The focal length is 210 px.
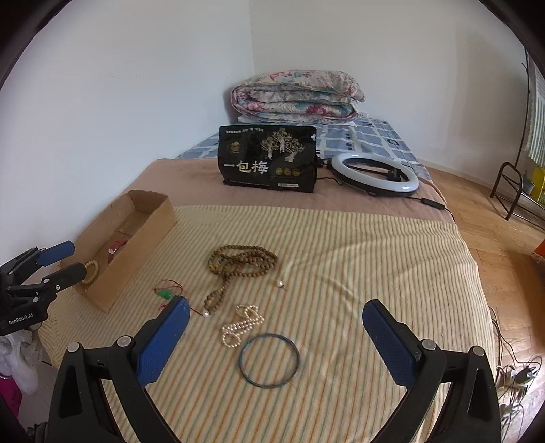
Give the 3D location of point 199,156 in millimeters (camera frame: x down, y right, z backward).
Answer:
(-311, -291, -739)

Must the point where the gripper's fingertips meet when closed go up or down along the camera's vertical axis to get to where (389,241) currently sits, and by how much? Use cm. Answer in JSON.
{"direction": "up", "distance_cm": 2.9}

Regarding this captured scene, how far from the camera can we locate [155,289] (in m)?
0.290

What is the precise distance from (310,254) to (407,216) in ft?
0.810

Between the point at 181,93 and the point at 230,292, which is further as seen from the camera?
the point at 181,93

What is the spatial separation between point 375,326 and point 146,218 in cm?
49.3

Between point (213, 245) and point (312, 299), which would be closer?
point (312, 299)

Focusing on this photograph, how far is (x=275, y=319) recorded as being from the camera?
0.826 ft

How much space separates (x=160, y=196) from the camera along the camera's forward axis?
386 mm

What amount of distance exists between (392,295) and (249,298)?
202 millimetres

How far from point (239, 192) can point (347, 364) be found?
0.418 metres

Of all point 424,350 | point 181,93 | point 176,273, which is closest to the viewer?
point 424,350

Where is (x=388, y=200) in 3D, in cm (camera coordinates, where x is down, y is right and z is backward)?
(-8.5, 26.5, -43.0)

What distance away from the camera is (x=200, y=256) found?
1.104ft

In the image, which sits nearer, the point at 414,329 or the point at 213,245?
the point at 414,329

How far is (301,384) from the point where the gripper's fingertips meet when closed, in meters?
0.143

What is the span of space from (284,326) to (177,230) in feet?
0.940

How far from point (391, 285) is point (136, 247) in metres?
0.416

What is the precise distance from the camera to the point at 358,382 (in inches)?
7.12

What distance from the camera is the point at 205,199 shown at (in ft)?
1.550

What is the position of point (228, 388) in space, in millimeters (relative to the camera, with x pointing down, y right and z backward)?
(171, -52, -187)

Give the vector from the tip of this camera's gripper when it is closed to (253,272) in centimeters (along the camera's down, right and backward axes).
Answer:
(1.7, -3.2, -17.9)

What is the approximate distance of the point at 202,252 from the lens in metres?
0.344

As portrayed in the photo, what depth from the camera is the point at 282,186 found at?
18.39 inches

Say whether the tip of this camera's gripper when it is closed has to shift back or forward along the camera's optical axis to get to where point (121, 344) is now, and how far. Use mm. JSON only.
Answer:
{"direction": "back", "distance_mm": 71}

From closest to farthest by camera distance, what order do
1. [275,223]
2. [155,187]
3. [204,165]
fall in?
[275,223] < [155,187] < [204,165]

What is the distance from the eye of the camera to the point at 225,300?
0.906ft
